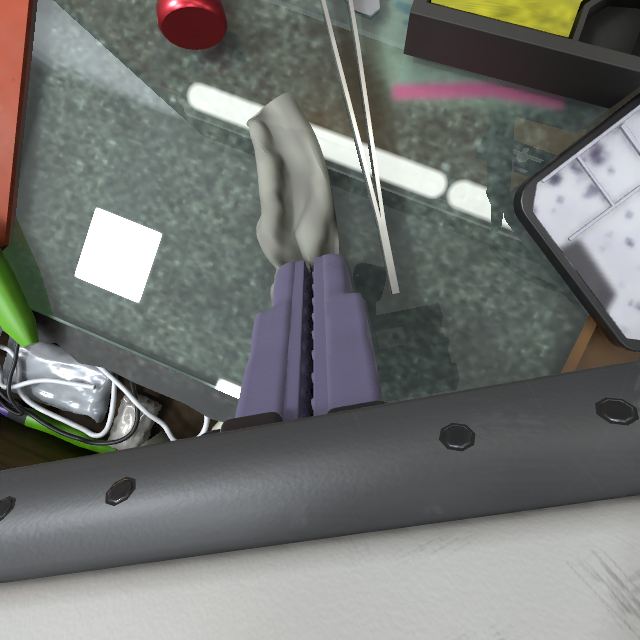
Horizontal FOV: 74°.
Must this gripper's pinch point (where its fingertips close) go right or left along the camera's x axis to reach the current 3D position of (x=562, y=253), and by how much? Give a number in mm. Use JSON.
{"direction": "right", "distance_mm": 82}

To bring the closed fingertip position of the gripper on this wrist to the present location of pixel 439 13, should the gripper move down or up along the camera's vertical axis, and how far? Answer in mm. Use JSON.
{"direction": "up", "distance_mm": 76}

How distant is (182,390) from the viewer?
17.3 cm

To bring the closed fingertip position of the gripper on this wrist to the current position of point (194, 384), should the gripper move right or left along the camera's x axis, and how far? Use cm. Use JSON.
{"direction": "left", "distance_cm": 4.9}

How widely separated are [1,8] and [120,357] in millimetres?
140

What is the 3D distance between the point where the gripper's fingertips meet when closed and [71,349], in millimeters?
108

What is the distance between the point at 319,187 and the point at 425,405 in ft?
0.336

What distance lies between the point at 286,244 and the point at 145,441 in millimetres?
255

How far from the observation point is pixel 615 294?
140 mm

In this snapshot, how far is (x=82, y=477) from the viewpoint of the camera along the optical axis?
0.224 ft

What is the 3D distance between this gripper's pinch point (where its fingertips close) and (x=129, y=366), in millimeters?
86

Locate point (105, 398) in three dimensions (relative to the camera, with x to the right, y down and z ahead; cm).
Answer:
(-17.2, 6.3, 33.9)

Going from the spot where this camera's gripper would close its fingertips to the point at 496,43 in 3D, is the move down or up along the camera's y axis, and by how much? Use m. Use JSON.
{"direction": "up", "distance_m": 0.069}

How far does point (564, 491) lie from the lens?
49 millimetres

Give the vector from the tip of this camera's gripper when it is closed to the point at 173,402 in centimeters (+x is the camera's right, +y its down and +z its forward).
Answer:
(-11.7, 8.0, 19.0)

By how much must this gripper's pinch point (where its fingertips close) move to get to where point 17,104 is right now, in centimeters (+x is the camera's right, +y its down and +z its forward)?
(-11.5, -6.9, 1.1)

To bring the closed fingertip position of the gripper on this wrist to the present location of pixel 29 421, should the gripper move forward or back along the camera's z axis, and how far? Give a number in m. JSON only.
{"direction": "forward", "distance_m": 0.188}

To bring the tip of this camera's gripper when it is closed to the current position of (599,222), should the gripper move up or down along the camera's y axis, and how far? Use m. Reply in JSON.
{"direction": "up", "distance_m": 0.018}

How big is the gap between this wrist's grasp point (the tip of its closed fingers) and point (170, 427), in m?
0.248

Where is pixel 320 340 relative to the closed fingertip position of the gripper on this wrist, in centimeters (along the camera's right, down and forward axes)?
(0.2, 1.9, -4.6)
